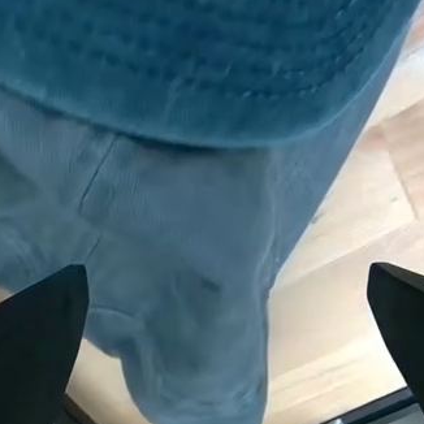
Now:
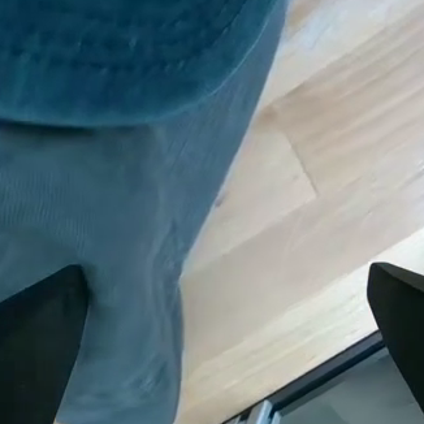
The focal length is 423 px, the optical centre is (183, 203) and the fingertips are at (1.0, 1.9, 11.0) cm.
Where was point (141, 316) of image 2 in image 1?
[253, 334]
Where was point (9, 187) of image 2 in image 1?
[149, 202]
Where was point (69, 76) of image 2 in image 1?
[214, 99]
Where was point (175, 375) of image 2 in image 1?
[266, 388]
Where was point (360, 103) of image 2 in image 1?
out of view
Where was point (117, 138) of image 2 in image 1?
[241, 158]
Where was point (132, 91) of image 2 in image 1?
[267, 115]
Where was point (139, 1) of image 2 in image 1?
[286, 28]
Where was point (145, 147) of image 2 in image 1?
[263, 167]
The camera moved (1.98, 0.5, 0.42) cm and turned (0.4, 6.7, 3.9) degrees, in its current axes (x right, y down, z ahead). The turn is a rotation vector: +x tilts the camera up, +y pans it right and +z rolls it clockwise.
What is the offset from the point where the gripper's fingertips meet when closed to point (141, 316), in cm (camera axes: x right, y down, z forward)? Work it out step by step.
Same point in image 1: (253, 334)
Lens distortion: small
Without the rotation = (253, 334) rotated by (-0.4, -6.7, -3.9) degrees = (212, 332)
Disparity in x = 212 - 141 = 71 px
Pixels from centre = 212 - 183 = 29 px
Depth = (focal length × move right - pixels from centre × move ahead) / disparity = (423 × 1.98 - 29 × 0.42) / 71 = (837.54 - 12.18) / 71 = 825.36 / 71 = 11.6 cm
Right of the camera = (x - centre x) × depth / focal length = (141 - 183) × 11.6 / 423 = -1.2 cm
Down from the camera = (y - centre y) × depth / focal length = (316 - 203) × 11.6 / 423 = 3.1 cm
Offset = (right, down, depth) - fingertips = (-1.2, 3.1, 11.6) - (1.0, 1.9, 11.0) = (-2.2, 1.2, 0.6) cm
Is that point where the fingertips would close? maybe
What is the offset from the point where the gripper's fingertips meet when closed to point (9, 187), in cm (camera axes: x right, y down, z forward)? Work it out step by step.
Same point in image 1: (149, 202)
Lens distortion: small
Without the rotation = (149, 202) rotated by (-0.4, -6.7, -3.9) degrees = (99, 209)
Disparity in x = 99 - 9 = 90 px
Pixels from centre = 99 - 183 = -84 px
Depth = (focal length × move right - pixels from centre × move ahead) / disparity = (423 × 1.98 - (-84) × 0.42) / 90 = (837.54 - (-35.28)) / 90 = 872.82 / 90 = 9.7 cm
Right of the camera = (x - centre x) × depth / focal length = (9 - 183) × 9.7 / 423 = -4.0 cm
Down from the camera = (y - centre y) × depth / focal length = (187 - 203) × 9.7 / 423 = -0.4 cm
Offset = (right, down, depth) - fingertips = (-4.0, -0.4, 9.7) - (1.0, 1.9, 11.0) = (-5.0, -2.3, -1.3) cm
Is that point where the fingertips would close? no
